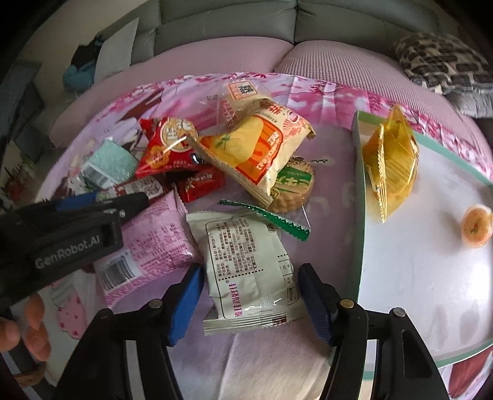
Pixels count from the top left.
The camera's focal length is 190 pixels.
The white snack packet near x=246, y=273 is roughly 2.0 in across.
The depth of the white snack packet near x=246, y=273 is 4.0 in.
